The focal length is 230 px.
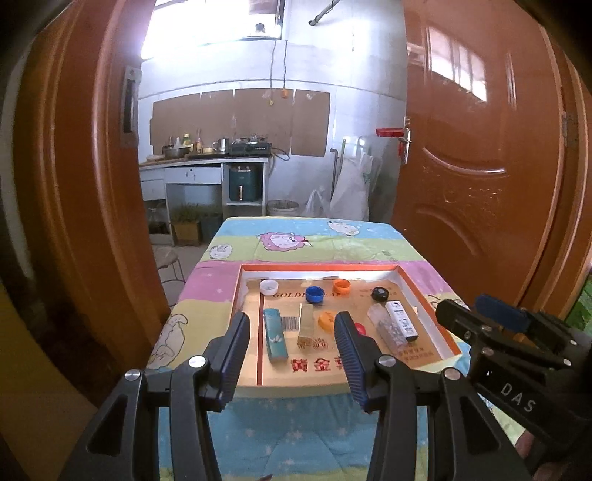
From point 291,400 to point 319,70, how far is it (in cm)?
236.9

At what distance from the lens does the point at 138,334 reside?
0.23 meters

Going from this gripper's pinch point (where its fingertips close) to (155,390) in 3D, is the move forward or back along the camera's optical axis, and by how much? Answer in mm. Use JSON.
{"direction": "back", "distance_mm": 69}

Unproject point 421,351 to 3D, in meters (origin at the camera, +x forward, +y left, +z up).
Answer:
(0.269, -0.183, -0.132)

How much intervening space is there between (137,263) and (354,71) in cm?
238.5

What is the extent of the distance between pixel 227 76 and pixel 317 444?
2.45 meters

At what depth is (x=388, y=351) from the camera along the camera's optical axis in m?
0.27

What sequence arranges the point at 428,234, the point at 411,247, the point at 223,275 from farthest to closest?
the point at 428,234 → the point at 411,247 → the point at 223,275

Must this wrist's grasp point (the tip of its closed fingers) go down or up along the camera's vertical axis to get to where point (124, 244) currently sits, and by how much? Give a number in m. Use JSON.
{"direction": "up", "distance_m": 0.050}

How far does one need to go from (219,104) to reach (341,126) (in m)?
1.19

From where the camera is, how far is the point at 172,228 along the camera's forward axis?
5.799 feet

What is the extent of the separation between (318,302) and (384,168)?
5.151 feet

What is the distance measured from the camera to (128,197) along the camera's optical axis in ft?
0.66

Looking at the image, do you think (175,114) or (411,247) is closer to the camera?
(411,247)

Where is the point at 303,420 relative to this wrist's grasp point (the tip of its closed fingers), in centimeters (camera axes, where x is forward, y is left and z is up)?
(6.2, -1.0, -13.3)

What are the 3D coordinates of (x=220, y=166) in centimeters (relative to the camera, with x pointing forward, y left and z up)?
(153.0, 54.5, 68.3)

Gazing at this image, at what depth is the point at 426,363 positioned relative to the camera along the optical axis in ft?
0.82

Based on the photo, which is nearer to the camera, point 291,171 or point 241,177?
point 241,177

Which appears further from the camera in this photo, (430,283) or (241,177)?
(241,177)

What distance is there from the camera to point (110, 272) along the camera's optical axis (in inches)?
7.19

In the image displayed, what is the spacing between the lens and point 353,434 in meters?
0.17

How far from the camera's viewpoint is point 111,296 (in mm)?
185

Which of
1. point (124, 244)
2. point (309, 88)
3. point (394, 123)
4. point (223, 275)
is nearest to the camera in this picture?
point (124, 244)

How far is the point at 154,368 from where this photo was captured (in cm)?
21.9

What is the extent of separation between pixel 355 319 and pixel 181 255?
1.75 metres

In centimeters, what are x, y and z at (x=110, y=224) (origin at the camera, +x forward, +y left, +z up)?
(17.6, 19.0, 3.5)

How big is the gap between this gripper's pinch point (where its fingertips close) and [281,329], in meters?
0.16
